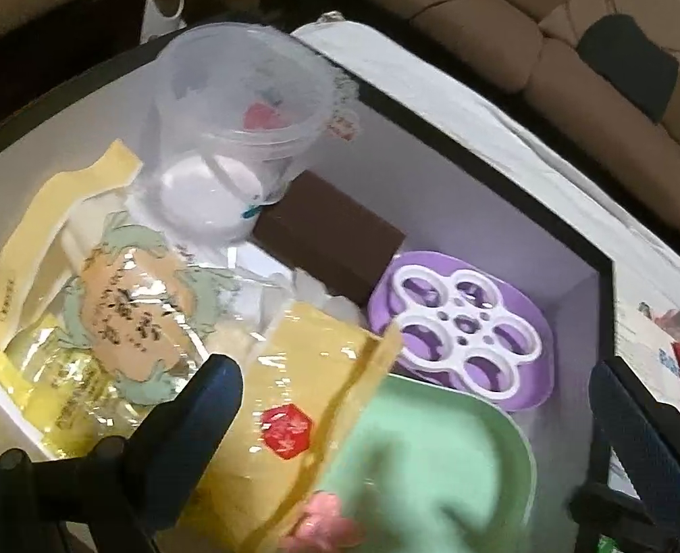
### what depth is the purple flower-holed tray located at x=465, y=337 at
25.4 cm.

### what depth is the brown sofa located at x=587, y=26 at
100.5 cm.

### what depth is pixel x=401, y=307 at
26.0 cm.

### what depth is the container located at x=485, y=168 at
25.6 cm.

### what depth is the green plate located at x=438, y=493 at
19.1 cm.

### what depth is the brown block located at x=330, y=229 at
29.4 cm.

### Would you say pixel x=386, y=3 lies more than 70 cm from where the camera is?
Yes.

